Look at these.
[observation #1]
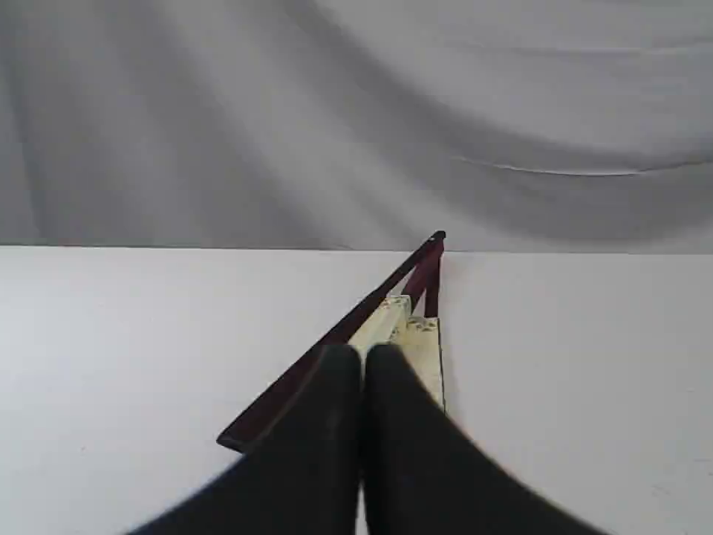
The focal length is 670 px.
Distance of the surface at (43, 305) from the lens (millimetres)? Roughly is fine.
roughly 606 millimetres
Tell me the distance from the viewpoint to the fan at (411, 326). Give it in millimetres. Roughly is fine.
roughly 560 millimetres
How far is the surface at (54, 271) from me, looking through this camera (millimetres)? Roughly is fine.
roughly 666 millimetres
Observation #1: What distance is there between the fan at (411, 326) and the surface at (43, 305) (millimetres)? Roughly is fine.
roughly 325 millimetres
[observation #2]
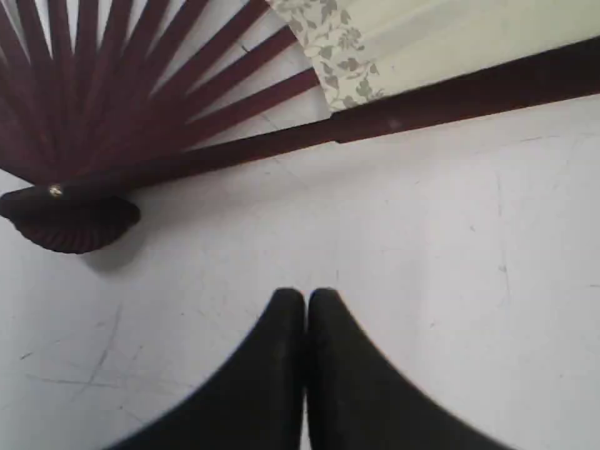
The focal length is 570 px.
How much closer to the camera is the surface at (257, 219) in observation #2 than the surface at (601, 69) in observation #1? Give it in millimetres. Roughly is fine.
1166 millimetres
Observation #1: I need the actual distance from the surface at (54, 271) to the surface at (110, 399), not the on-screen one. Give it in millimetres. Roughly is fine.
roughly 237 millimetres
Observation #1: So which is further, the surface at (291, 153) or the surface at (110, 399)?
the surface at (291, 153)
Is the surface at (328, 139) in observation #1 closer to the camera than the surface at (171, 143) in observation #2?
no
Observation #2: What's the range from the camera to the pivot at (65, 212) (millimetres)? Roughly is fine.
roughly 230 millimetres
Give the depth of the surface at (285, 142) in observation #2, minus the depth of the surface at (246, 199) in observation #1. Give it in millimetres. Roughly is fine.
-1303 millimetres
